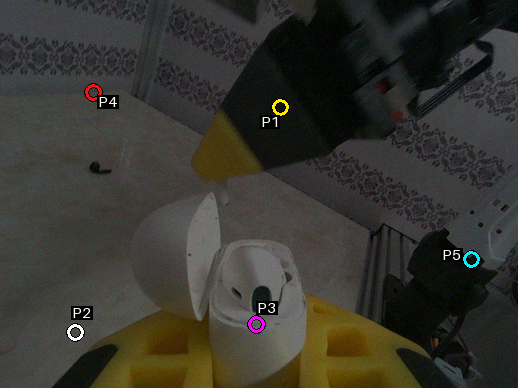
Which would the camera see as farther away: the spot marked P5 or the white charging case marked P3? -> spot marked P5
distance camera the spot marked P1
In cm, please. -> 14.4
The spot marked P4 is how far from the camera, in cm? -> 76.4
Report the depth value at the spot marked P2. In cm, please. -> 28.0
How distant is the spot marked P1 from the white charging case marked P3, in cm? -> 10.8
